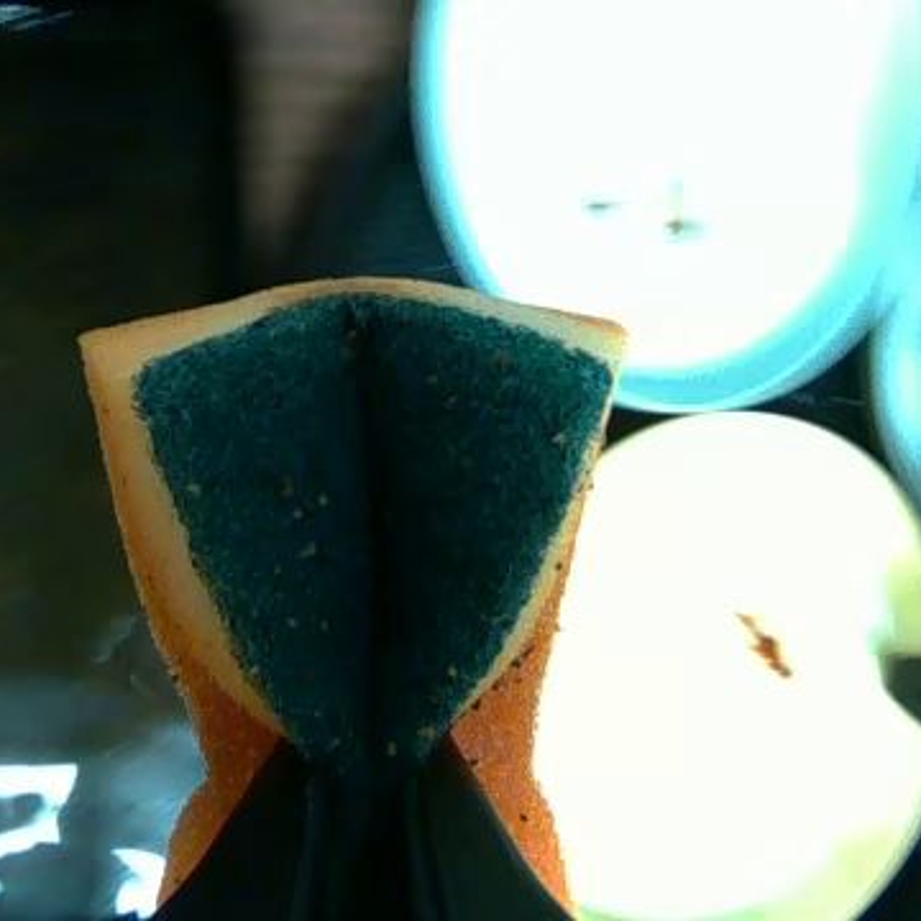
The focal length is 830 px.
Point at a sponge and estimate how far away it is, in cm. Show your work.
Location: (351, 420)
Opposite edges: (347, 781), (353, 279)
Span in the image = √((353 - 347)² + (781 - 279)²) = 502 px
Real span ≈ 4.9 cm
Distance = focal length × real span / span in the image = 830 × 4.9 / 502 = 8.1 cm
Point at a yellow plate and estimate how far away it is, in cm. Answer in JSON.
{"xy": [740, 768], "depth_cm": 27.8}
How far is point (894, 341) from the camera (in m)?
0.292
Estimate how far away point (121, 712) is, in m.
0.234
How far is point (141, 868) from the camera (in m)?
0.237
